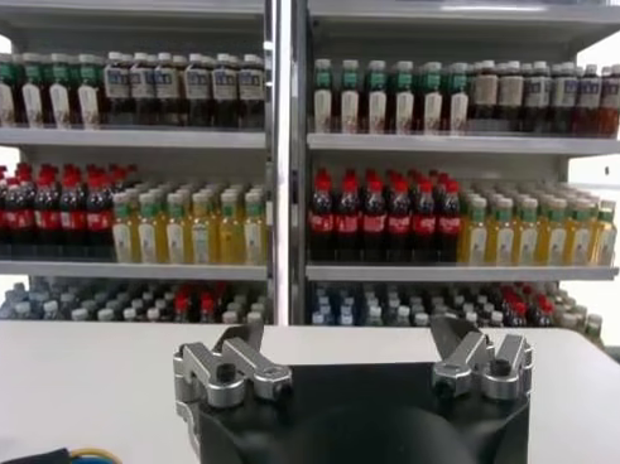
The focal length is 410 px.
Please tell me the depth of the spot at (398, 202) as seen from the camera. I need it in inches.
44.5 in

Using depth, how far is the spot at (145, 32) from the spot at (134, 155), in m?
0.397 m

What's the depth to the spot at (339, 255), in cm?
117.2 cm

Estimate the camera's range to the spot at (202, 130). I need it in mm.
1125 mm

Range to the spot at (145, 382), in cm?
48.5 cm

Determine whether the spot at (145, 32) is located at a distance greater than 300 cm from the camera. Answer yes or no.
no

